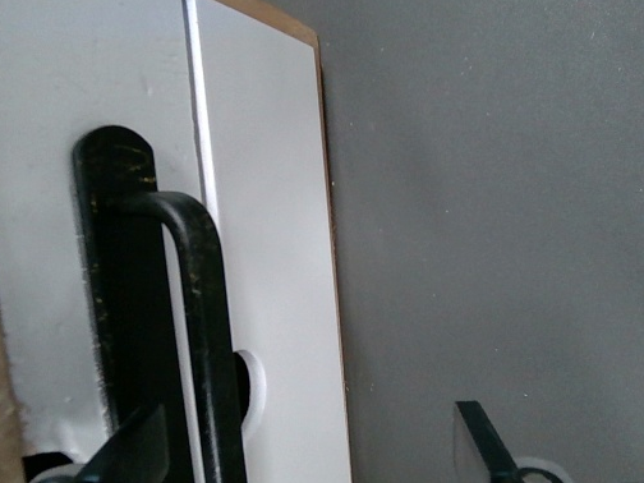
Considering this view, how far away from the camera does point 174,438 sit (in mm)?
166

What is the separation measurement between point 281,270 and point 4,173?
5.05 inches

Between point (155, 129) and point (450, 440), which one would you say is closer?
point (155, 129)

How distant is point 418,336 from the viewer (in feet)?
0.945

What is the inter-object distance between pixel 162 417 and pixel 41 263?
5.7 centimetres

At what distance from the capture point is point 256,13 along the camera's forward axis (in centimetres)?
22.7

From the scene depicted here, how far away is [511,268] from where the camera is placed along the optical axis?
0.260 metres

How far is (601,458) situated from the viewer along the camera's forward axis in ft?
0.830

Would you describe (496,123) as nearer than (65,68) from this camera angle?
No

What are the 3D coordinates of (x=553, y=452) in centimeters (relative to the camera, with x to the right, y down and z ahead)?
(12.7, 11.6, 26.3)

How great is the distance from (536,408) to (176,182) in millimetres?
221

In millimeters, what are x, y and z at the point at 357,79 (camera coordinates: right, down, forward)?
(20, -92, 284)

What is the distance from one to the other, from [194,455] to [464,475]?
0.092 meters

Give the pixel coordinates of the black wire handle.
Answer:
(199,320)

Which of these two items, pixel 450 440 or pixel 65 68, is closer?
pixel 65 68

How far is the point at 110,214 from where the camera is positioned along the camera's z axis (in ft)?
0.490

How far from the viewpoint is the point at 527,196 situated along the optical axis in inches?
9.93

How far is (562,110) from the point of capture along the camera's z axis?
0.786 ft
